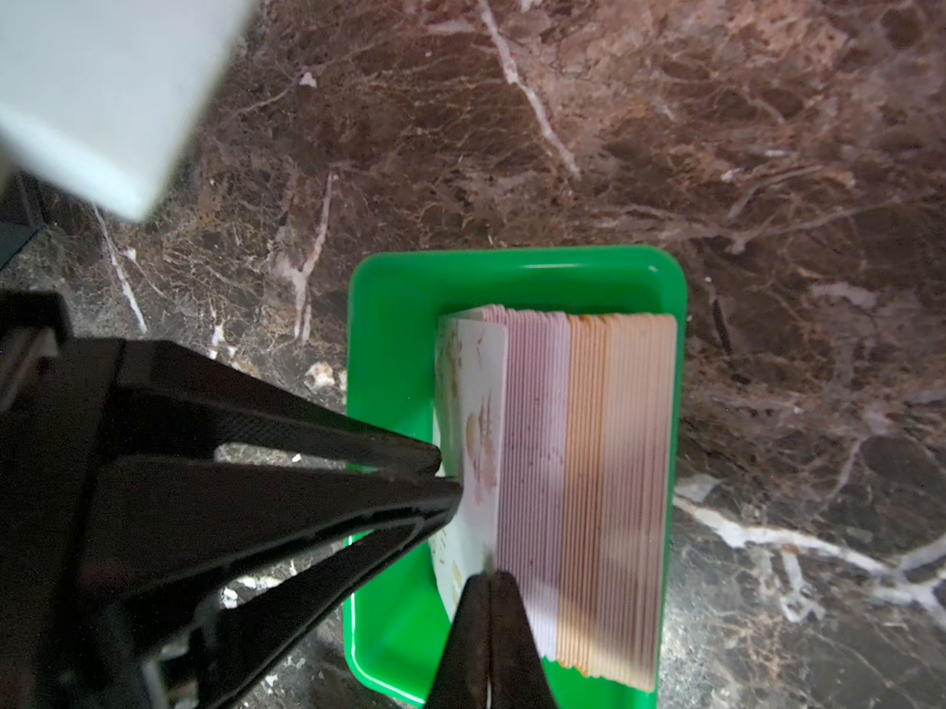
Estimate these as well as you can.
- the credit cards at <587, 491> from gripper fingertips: 34 millimeters
